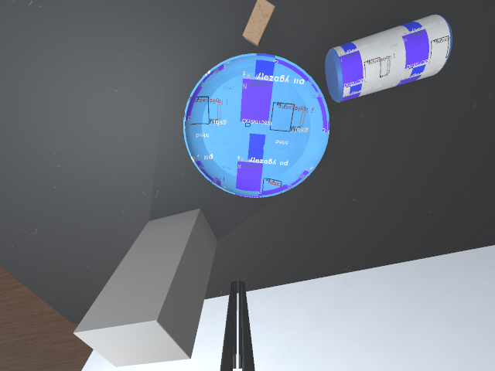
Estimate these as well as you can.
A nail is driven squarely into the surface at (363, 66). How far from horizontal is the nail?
78°
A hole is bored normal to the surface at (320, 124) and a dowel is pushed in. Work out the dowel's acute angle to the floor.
47°
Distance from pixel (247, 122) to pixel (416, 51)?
22.0 centimetres
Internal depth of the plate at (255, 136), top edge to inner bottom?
2.1 centimetres
